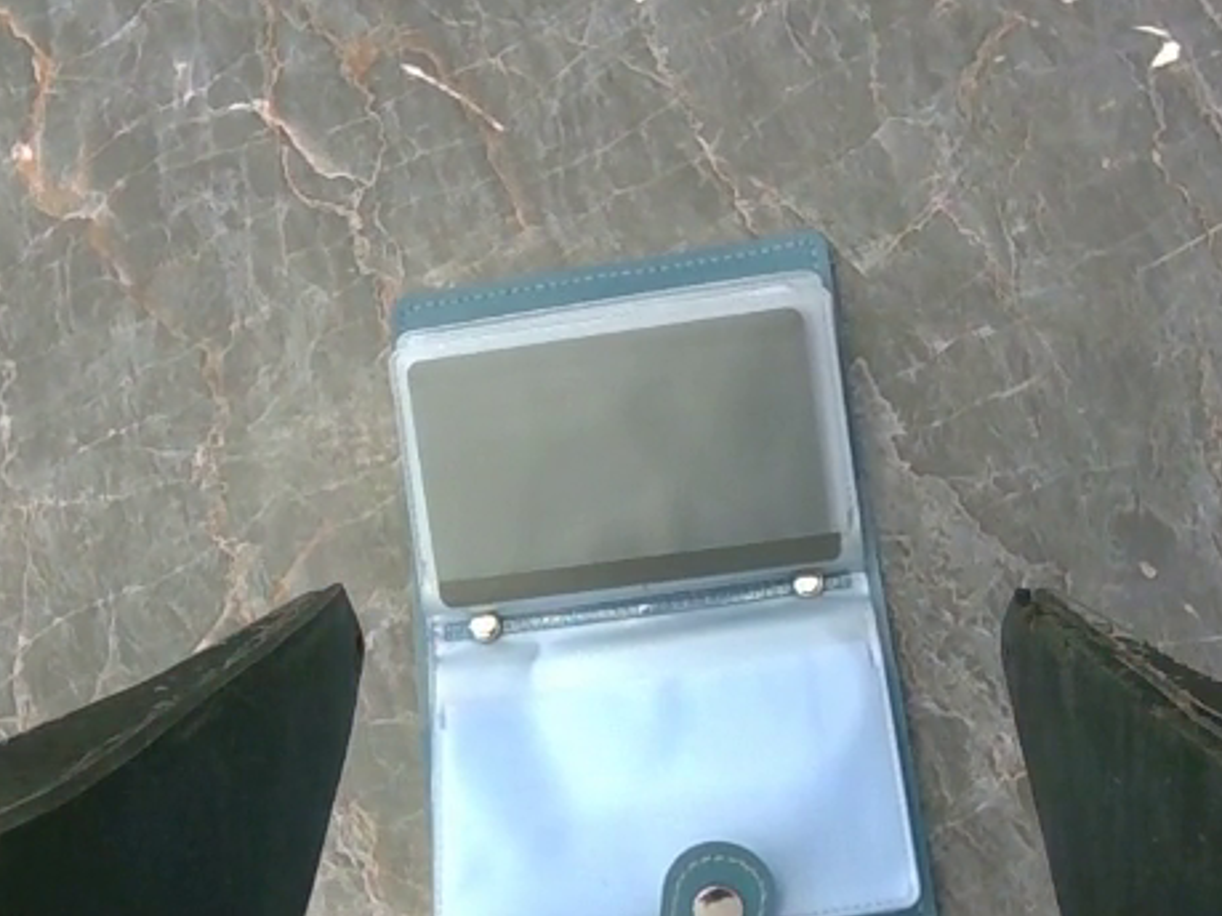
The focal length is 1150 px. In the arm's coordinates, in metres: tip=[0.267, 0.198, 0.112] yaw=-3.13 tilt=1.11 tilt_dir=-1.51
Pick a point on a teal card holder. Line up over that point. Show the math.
Teal card holder: pixel (674, 805)
Going straight down, the gripper lands at: (718, 661)
Error right in the image ~ -0.008 m
Error up in the image ~ -0.029 m
Image right, in the arm's axes = (cos(yaw), sin(yaw)) = (cos(-3.13), sin(-3.13)) = (-1.000, -0.012)
Image up, in the arm's axes = (-sin(yaw), cos(yaw)) = (0.012, -1.000)
Move = error right * image right + error up * image up = -0.008 * (-1.000, -0.012) + (-0.029) * (0.012, -1.000) = (0.008, 0.029) m
Target = tip + move = (0.267, 0.198) + (0.008, 0.029) = (0.275, 0.227) m
Length of the move = sqrt(0.008**2 + 0.029**2) = 0.030 m
Lined up before moving (within 0.02 m)? 0.030 >= 0.02, so no
